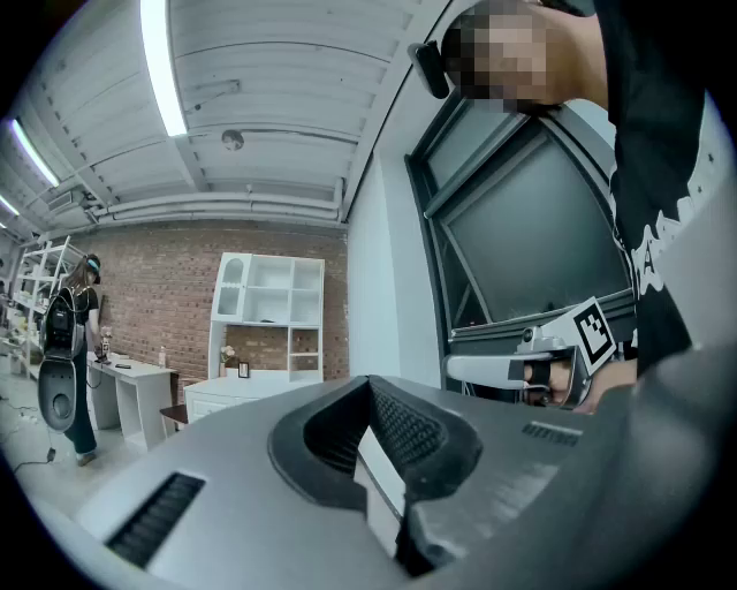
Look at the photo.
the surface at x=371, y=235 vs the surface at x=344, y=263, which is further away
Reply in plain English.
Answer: When the surface at x=371, y=235 and the surface at x=344, y=263 are compared by camera distance, the farther is the surface at x=344, y=263.
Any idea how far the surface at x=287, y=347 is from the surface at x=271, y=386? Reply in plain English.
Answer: The 3D distance between the surface at x=287, y=347 and the surface at x=271, y=386 comes to 0.50 metres.
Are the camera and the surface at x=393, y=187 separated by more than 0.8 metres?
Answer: Yes.
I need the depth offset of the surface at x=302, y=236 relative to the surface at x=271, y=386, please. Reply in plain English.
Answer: From the viewpoint, the surface at x=302, y=236 is farther than the surface at x=271, y=386 by approximately 0.84 metres.
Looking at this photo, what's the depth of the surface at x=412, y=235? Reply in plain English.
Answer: The surface at x=412, y=235 has a depth from the camera of 1.05 metres.
